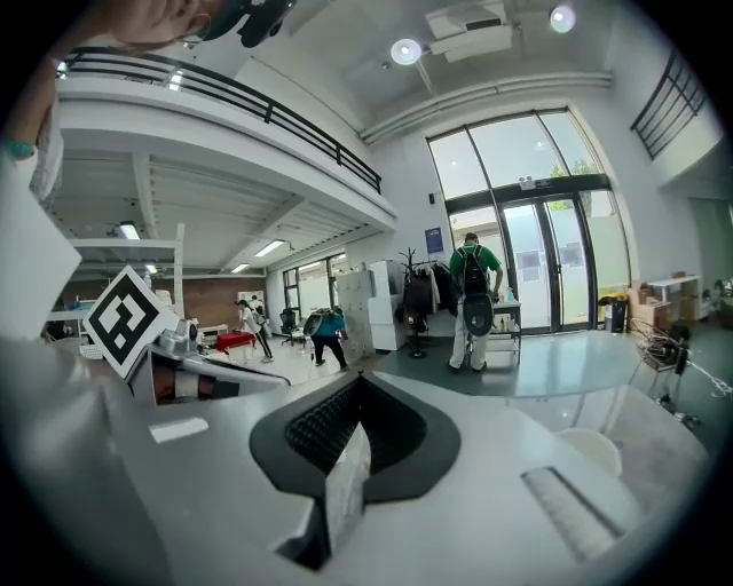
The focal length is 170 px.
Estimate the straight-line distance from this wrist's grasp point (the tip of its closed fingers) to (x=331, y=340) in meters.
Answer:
2.848

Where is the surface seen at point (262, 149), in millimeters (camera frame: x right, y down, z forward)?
(-960, -1327, 1254)

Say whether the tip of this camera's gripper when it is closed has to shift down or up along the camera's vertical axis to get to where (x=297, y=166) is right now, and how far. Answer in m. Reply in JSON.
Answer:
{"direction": "up", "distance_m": 1.364}

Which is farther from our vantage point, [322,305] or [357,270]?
[322,305]

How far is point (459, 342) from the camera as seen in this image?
1.861 m

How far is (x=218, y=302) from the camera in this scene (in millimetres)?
4485

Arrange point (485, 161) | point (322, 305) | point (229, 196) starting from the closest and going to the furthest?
point (229, 196)
point (485, 161)
point (322, 305)

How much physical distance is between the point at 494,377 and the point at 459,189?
3.192 meters

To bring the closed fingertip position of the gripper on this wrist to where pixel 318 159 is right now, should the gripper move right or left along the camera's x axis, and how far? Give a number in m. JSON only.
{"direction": "left", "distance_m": 0.511}

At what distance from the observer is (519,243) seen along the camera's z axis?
234.1 centimetres

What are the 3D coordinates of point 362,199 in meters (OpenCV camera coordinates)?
(-0.014, -1.360, 2.499)

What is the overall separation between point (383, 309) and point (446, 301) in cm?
106.7

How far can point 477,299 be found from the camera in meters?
1.710

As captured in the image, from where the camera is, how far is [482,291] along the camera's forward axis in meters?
1.699

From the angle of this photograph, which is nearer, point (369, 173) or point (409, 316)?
point (409, 316)

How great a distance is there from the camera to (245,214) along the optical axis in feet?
7.893

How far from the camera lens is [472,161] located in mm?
2615

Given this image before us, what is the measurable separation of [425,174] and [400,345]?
333.7 centimetres

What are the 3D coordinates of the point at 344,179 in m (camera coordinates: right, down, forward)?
(-0.255, -1.447, 2.075)

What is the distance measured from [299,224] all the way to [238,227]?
3.815 ft

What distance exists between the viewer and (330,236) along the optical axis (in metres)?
4.096

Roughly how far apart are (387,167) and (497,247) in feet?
9.275

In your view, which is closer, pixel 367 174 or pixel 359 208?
pixel 359 208

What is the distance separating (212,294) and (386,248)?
17.447 ft

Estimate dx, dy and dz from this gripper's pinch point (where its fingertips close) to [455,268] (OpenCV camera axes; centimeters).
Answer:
(107.1, -28.1, 176.0)

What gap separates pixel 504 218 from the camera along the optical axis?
8.007ft

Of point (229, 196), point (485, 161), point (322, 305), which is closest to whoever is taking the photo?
point (229, 196)
